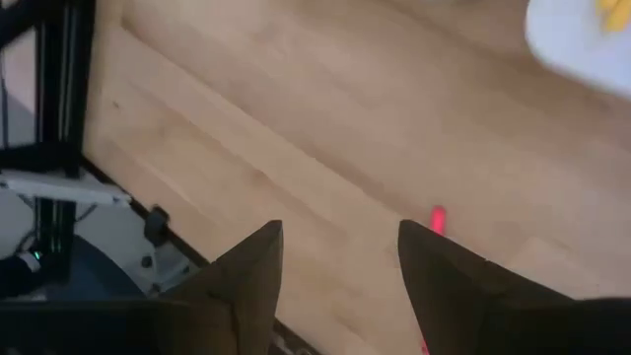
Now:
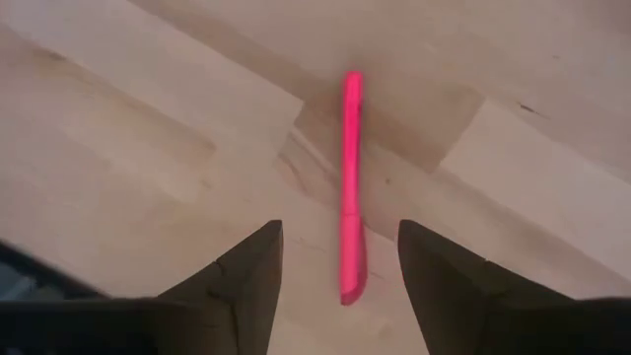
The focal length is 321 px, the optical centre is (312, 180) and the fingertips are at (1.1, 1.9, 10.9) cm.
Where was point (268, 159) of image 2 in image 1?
[379, 250]
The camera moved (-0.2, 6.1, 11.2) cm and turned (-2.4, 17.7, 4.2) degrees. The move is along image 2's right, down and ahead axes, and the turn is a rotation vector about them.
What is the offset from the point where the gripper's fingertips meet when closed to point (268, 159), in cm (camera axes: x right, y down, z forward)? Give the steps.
Same point in image 1: (379, 250)
Lens distortion: small
Without the rotation = (379, 250) rotated by (2.4, -17.7, -4.2) degrees = (283, 233)
Shift in y = 233 − 159 = 74 px
Pixels from centre = 233 − 180 = 53 px
Depth = (focal length × move down − pixels from centre × move ahead) ÷ shift = (321 × 6.1 − 53 × 11.2) ÷ 74 = (1958.1 − 593.6) ÷ 74 = 1364.5 ÷ 74 = 18.4 cm
Right of the camera = (x − centre x) × depth ÷ focal length = (268 − 312) × 18.4 ÷ 321 = -2.5 cm
Down from the camera = (y − centre y) × depth ÷ focal length = (159 − 180) × 18.4 ÷ 321 = -1.2 cm
From the fingertips = (right, down, depth) − fingertips = (-2.5, -1.2, 18.4) − (1.1, 1.9, 10.9) = (-3.6, -3.1, 7.5) cm
Would the fingertips close on that exact spot? no
